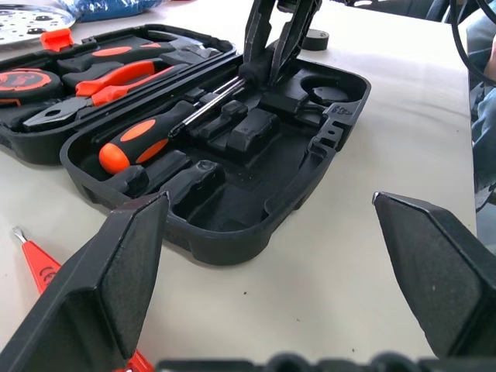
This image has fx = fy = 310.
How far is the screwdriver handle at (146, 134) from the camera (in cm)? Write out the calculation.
Real span ~ 2.3 cm
Endpoints: (139, 122), (157, 151)
Apparent span = sqrt((157 - 139)**2 + (151 - 122)**2) = 34 px
Depth = focal length * real span / apparent span = 310 * 2.3 / 34 = 21.0 cm
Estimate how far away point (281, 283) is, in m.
0.156
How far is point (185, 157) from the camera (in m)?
0.201
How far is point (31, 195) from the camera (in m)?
0.193
